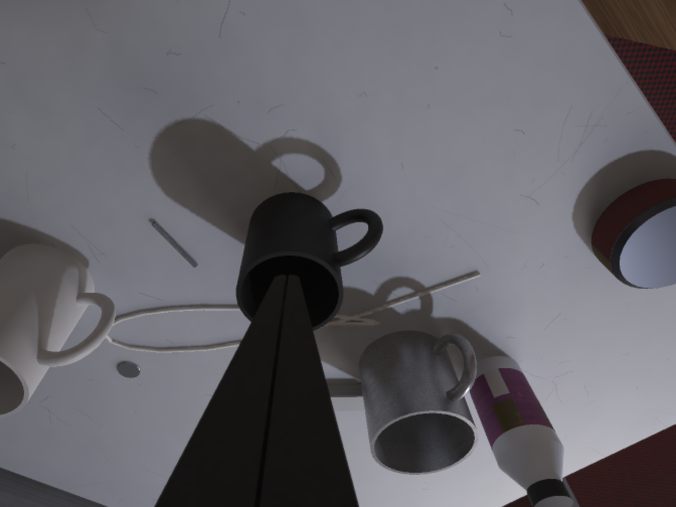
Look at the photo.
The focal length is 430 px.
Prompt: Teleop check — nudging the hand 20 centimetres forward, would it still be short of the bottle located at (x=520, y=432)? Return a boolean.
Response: False

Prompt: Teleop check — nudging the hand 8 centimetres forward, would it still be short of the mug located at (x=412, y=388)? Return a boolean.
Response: True

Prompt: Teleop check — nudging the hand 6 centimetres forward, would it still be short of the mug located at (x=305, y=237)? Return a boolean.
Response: True

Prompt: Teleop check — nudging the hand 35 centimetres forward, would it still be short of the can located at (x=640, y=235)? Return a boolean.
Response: False

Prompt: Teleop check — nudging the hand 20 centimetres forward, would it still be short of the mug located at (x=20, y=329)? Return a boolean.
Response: False

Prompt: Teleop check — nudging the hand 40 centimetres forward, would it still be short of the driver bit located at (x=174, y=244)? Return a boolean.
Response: False

